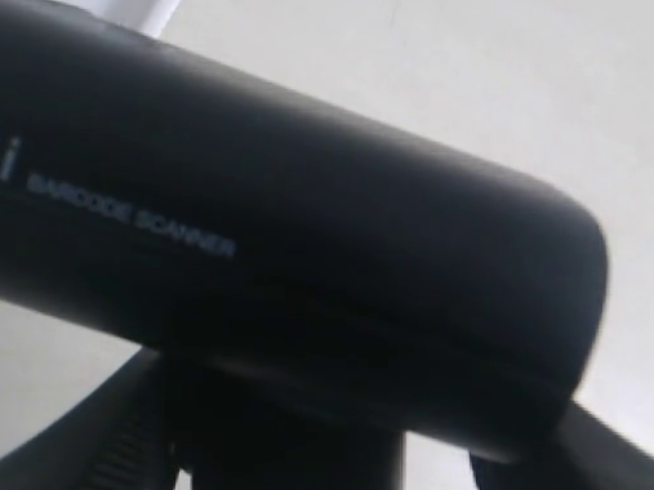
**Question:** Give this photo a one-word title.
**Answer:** Scanner

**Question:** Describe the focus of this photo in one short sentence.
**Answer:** The photo is blurry, with soft edges and slightly smeared lettering.

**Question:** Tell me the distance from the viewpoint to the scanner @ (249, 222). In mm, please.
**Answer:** Roughly 73 millimetres.

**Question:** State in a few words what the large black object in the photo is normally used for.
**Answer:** Reading barcodes

